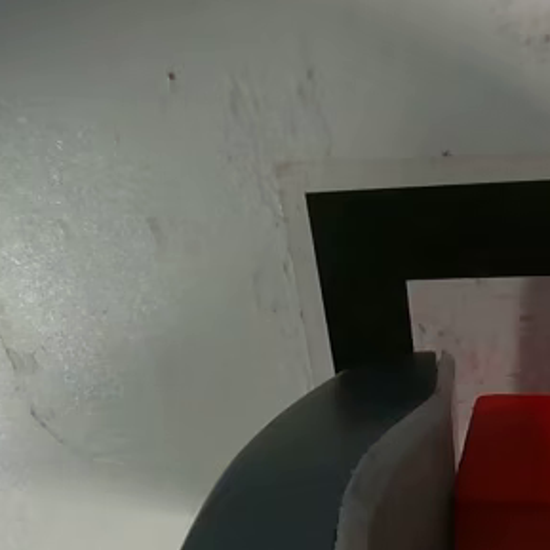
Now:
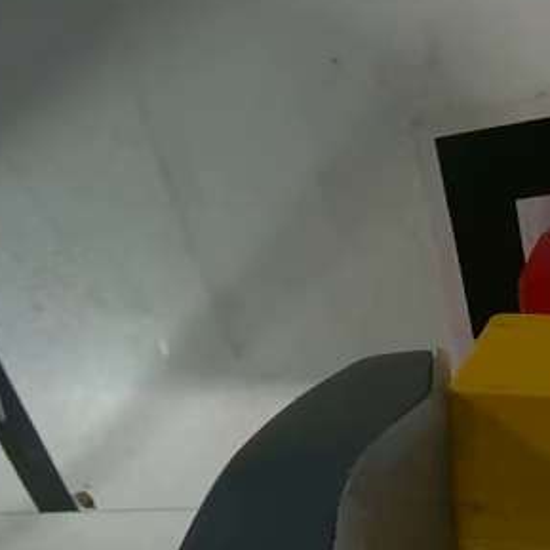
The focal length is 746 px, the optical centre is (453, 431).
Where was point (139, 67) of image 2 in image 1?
out of view
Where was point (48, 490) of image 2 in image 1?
out of view
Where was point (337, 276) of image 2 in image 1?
[174, 347]
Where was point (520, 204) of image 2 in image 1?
[411, 286]
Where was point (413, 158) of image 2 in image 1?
[277, 212]
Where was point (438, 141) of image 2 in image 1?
[310, 197]
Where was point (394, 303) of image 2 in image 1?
[248, 386]
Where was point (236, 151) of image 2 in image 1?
[38, 176]
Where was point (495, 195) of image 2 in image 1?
[381, 271]
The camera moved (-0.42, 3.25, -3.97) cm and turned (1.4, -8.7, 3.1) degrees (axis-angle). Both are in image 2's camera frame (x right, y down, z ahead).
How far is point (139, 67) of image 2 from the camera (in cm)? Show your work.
Same point in image 1: out of view, so can't triangulate
Depth: about 19.6 cm
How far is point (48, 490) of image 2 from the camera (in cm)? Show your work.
Same point in image 1: out of view, so can't triangulate
Depth: about 28.5 cm
